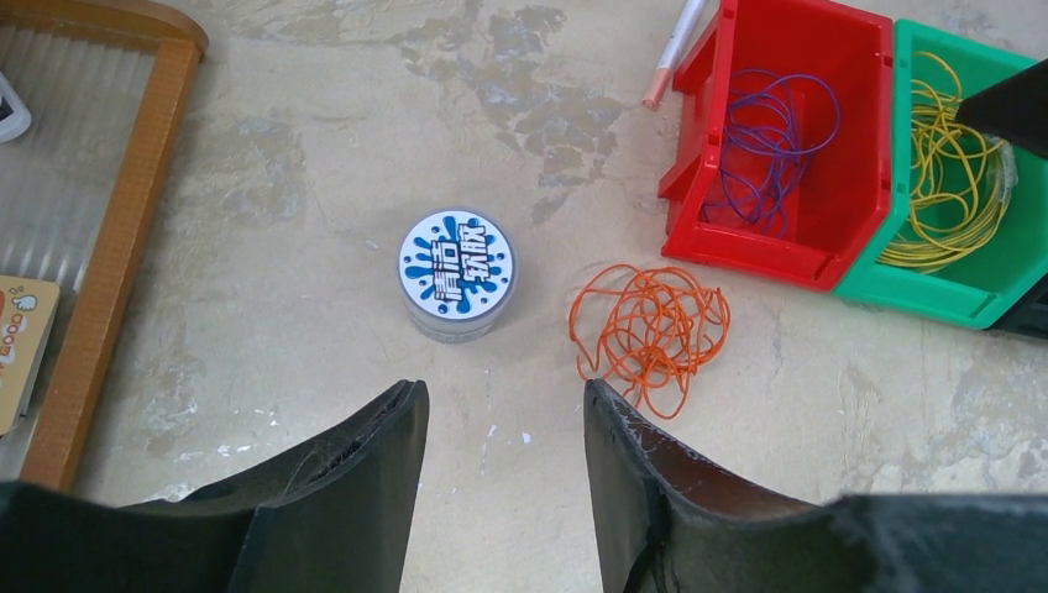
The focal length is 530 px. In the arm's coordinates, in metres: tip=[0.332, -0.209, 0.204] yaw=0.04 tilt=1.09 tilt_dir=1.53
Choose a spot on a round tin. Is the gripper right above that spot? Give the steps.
Round tin: at (456, 250)
Going straight down, the gripper lands at: (469, 418)
Offset right in the image ≈ -0.013 m
Offset up in the image ≈ 0.084 m
Image right, in the arm's axes = (cos(yaw), sin(yaw)) = (cos(0.04), sin(0.04)) = (0.999, 0.040)
Image up, in the arm's axes = (-sin(yaw), cos(yaw)) = (-0.040, 0.999)
Move = offset right * image right + offset up * image up = -0.013 * (0.999, 0.040) + 0.084 * (-0.040, 0.999) = (-0.016, 0.083) m
Target = tip + move = (0.332, -0.209) + (-0.016, 0.083) = (0.316, -0.126) m
Length of the move = sqrt((-0.016)^2 + 0.083^2) = 0.085 m
Lined up (within 0.02 m)? 0.085 >= 0.02, so no
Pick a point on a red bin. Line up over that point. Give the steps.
Red bin: at (817, 37)
Going straight down, the gripper lands at: (469, 418)
Offset right in the image ≈ 0.222 m
Offset up in the image ≈ 0.251 m
Image right, in the arm's axes = (cos(yaw), sin(yaw)) = (cos(0.04), sin(0.04)) = (0.999, 0.040)
Image up, in the arm's axes = (-sin(yaw), cos(yaw)) = (-0.040, 0.999)
Move = offset right * image right + offset up * image up = 0.222 * (0.999, 0.040) + 0.251 * (-0.040, 0.999) = (0.212, 0.260) m
Target = tip + move = (0.332, -0.209) + (0.212, 0.260) = (0.544, 0.051) m
Length of the move = sqrt(0.212^2 + 0.260^2) = 0.335 m
Lined up to begin with (within 0.02 m)? 0.335 >= 0.02, so no
